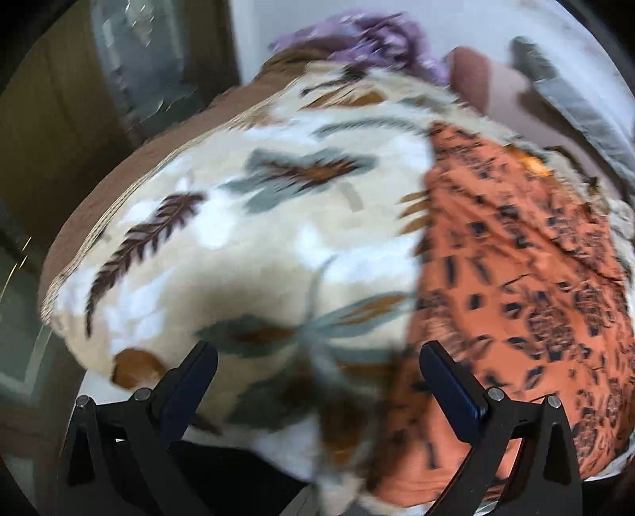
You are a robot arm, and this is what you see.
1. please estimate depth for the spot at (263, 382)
143 mm.
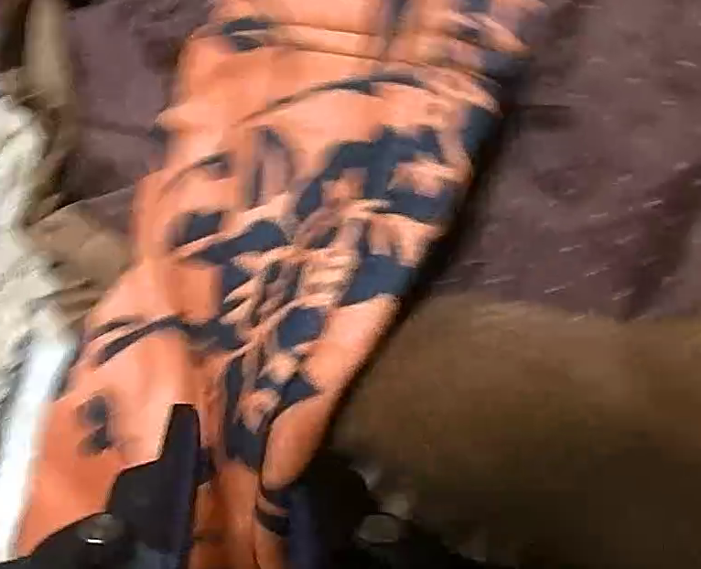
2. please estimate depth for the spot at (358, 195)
120 mm.
